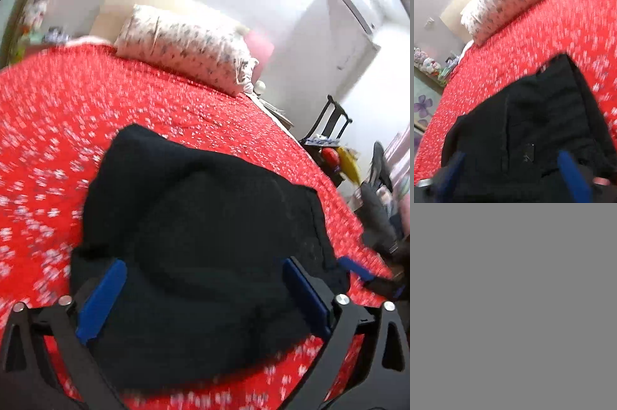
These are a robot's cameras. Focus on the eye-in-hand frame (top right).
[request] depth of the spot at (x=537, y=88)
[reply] 195 mm
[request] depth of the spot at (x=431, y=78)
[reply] 1930 mm
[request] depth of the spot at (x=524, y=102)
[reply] 199 mm
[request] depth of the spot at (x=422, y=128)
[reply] 1634 mm
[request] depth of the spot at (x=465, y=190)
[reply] 172 mm
